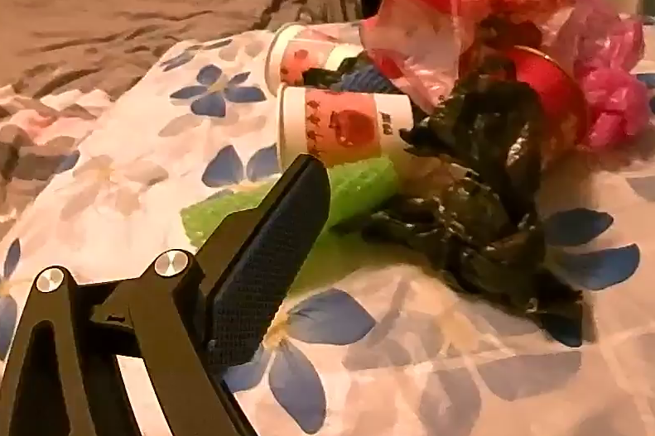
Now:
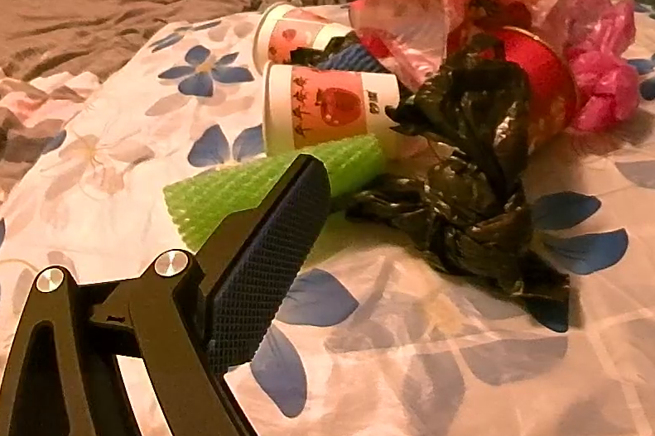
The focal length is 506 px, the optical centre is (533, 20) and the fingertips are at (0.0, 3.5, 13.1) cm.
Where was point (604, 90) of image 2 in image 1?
[614, 107]
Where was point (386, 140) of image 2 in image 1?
[400, 161]
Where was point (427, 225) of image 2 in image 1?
[442, 245]
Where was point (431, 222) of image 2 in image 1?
[446, 242]
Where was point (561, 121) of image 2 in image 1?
[572, 138]
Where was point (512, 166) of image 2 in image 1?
[525, 187]
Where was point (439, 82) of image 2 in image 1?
[452, 105]
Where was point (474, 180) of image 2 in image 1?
[487, 201]
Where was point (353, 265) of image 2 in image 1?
[369, 284]
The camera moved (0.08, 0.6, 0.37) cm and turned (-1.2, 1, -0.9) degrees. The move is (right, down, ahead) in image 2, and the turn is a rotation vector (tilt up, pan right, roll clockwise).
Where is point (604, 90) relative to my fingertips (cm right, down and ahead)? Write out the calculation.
Same point in image 1: (614, 107)
Lens distortion: small
Corrected for the turn = (614, 107) rotated by (1.2, -1, 0.9) degrees = (603, 97)
Parallax in y = 97 - 90 = 7 px, too small to triangulate
Depth ≈ 35.1 cm
Right of the camera = (x - centre x) × depth / focal length = (604 - 533) × 35.1 / 506 = 4.9 cm
Down from the camera = (y - centre y) × depth / focal length = (90 - 20) × 35.1 / 506 = 4.9 cm
From the fingertips = (right, down, depth) - fingertips = (4.9, 4.9, 35.1) - (0.0, 3.5, 13.1) = (4.9, 1.4, 22.0) cm
If I closed now, would that point be between the fingertips? no
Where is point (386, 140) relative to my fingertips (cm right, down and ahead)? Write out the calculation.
Same point in image 1: (400, 161)
Lens distortion: small
Corrected for the turn = (400, 161) rotated by (1.2, -1, 0.9) degrees = (389, 148)
Parallax in y = 148 - 140 = 8 px, too small to triangulate
Depth ≈ 27.0 cm
Right of the camera ≈ -8.3 cm
Down from the camera ≈ 6.7 cm
From the fingertips = (right, down, depth) - fingertips = (-8.3, 6.7, 27.0) - (0.0, 3.5, 13.1) = (-8.3, 3.2, 13.9) cm
If I closed now, would that point be between the fingertips? no
